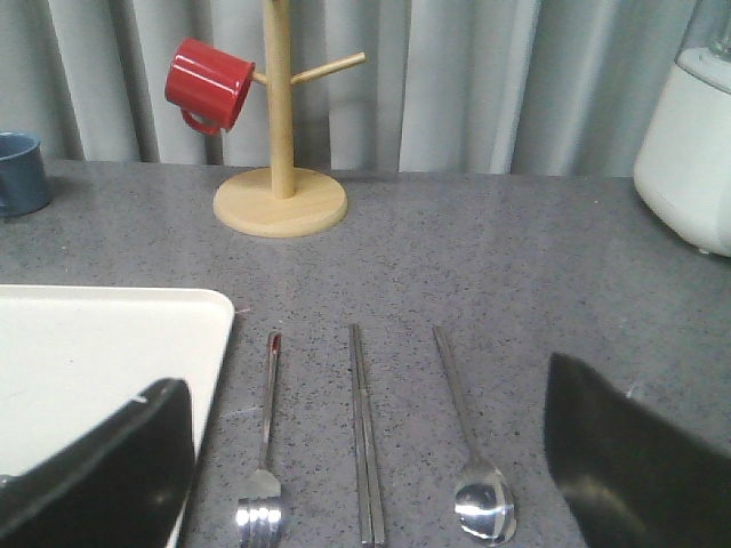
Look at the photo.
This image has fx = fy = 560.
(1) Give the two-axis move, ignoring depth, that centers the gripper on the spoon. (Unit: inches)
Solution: 2.7 inches right; 6.9 inches down
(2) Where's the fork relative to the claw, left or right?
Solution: left
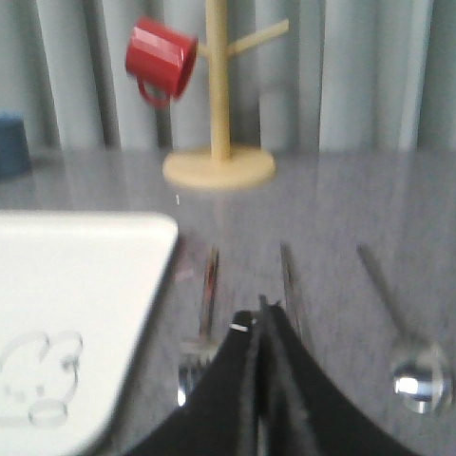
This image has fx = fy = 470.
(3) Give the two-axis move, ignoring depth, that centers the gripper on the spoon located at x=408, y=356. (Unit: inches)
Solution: 3.6 inches right; 4.5 inches down
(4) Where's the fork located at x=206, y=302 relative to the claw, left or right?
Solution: left
